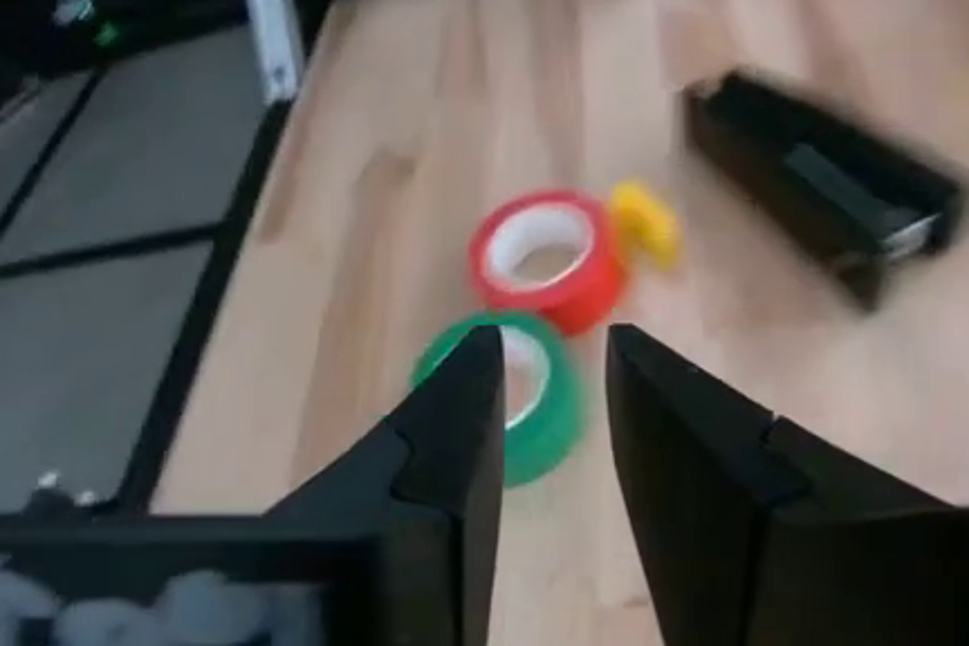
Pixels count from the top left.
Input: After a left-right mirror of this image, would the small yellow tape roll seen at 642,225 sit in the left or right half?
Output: left
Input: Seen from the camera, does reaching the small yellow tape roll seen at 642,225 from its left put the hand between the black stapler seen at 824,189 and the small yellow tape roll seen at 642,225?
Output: no
